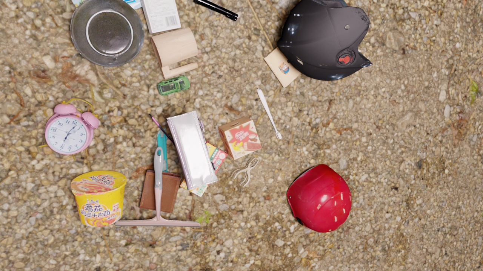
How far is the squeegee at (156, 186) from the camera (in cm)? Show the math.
Edges: (115, 224), (200, 224)
Real size parallel to the image plane ~ 24.1 cm
Size in the image = 200 - 115 = 85 px
Focal length ~ 350 px
Distance = focal length * real size / size in the image = 350 * 24.1 / 85 = 99.2 cm
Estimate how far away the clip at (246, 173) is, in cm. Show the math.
Edges: (258, 161), (239, 183)
Real size parallel to the image plane ~ 9.4 cm
Size in the image = sqrt((258 - 239)**2 + (183 - 161)**2) = 29 px
Distance = focal length * real size / size in the image = 350 * 9.4 / 29 = 113.4 cm
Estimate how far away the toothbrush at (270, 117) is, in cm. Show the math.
Edges: (257, 88), (280, 139)
Real size parallel to the image plane ~ 17.5 cm
Size in the image = sqrt((280 - 257)**2 + (139 - 88)**2) = 56 px
Distance = focal length * real size / size in the image = 350 * 17.5 / 56 = 109.4 cm
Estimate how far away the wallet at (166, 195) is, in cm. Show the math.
Edges: (168, 172), (161, 211)
Real size parallel to the image plane ~ 11.6 cm
Size in the image = sqrt((168 - 161)**2 + (211 - 172)**2) = 40 px
Distance = focal length * real size / size in the image = 350 * 11.6 / 40 = 101.5 cm
